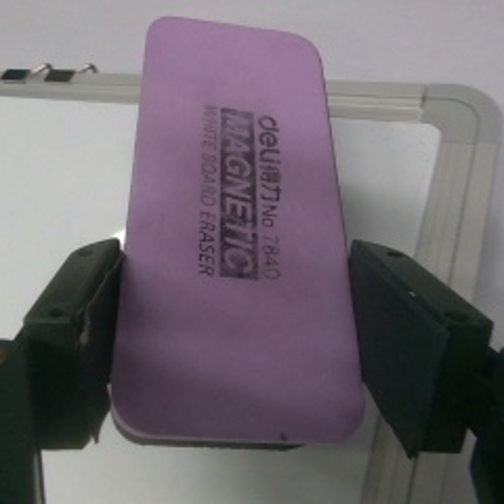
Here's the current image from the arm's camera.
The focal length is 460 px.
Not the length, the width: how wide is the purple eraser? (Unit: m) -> 0.047m
